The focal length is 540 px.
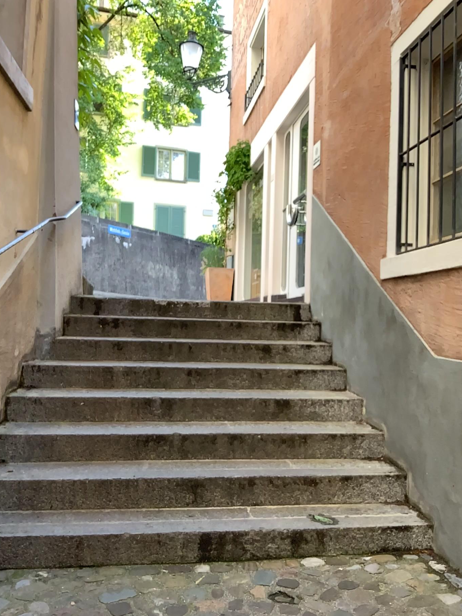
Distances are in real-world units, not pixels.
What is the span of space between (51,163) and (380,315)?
255cm

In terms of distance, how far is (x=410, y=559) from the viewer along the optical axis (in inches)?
102

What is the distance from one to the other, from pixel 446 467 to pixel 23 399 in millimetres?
2472

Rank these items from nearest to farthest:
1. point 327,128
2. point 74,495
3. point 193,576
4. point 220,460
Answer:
point 193,576 → point 74,495 → point 220,460 → point 327,128

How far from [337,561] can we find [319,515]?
24cm

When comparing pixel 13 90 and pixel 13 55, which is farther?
pixel 13 55

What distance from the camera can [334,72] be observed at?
14.8 feet

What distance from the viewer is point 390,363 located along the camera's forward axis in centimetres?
328

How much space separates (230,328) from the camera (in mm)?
4514

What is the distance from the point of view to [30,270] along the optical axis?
140 inches

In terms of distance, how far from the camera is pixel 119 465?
298cm

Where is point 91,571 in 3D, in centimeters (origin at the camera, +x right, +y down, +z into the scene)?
(-62, 117, 243)

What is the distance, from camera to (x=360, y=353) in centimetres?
374

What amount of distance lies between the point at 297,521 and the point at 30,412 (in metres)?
1.73

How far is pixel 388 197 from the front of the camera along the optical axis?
134 inches

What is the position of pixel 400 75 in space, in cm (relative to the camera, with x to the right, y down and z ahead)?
(104, -142, 331)

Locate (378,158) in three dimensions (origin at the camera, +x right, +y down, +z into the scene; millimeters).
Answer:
(965, -979, 3558)

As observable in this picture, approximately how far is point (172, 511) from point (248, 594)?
0.63 metres

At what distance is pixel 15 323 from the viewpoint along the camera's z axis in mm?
3373

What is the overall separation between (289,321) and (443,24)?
2537 mm

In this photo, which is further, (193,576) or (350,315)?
(350,315)

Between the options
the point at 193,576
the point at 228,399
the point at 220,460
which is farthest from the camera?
the point at 228,399

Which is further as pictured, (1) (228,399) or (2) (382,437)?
(1) (228,399)
